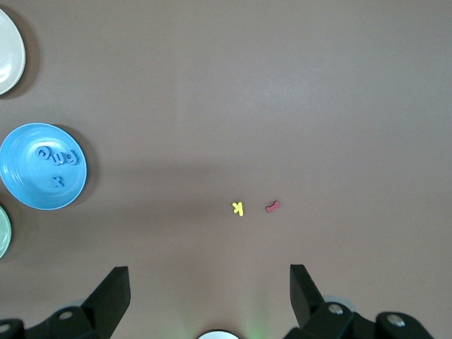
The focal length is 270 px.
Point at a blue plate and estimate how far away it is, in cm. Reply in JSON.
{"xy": [43, 162], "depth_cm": 62.4}
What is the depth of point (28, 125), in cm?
59.4
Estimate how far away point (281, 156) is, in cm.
62.4
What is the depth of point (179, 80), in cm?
59.9
